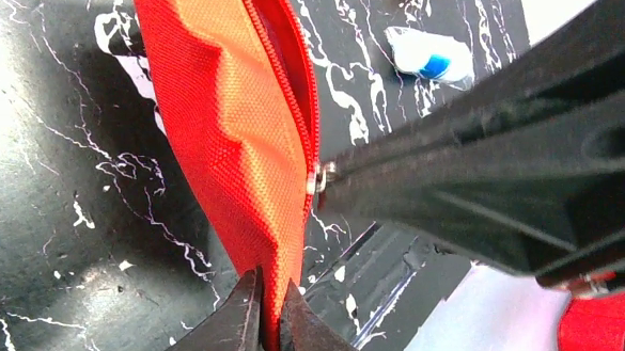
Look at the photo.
Which way, left or right, should the white bottle at column 436, row 58 be pushed, as seen from the camera, to bring it to the middle of the picture?
left
Would you disagree or agree that, from the camera's view, the white bottle at column 436, row 58 is not on the gripper's right?
disagree
